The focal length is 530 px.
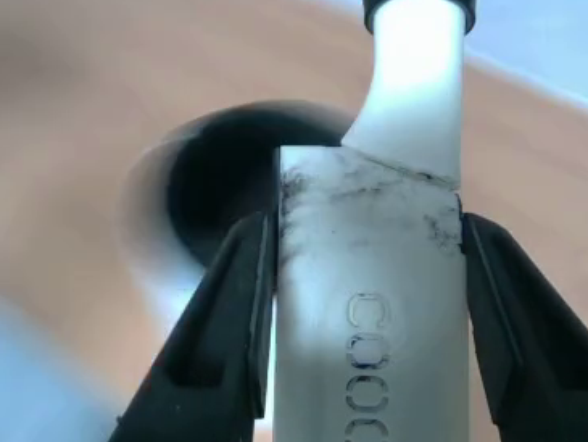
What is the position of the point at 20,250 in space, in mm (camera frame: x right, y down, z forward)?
(-263, 29, 518)

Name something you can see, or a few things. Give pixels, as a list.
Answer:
- blade [371, 355]

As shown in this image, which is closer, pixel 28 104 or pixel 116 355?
pixel 116 355

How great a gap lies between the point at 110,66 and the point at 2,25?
19.2 cm

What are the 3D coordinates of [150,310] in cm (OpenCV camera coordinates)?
(-12.8, 8.1, 47.5)

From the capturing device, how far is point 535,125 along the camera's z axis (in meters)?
0.62

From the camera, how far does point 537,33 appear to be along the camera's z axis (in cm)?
59.7

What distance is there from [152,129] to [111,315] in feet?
0.79

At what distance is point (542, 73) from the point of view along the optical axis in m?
0.62

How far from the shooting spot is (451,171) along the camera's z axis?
0.12m

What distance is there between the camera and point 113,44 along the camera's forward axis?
2.391 ft

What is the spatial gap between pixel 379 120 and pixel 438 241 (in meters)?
0.03

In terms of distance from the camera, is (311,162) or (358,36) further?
(358,36)

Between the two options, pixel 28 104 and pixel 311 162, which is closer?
pixel 311 162

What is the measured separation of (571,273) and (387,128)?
1.490ft

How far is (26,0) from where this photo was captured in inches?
31.40

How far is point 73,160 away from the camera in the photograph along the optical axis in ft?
1.95

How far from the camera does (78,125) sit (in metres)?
0.63
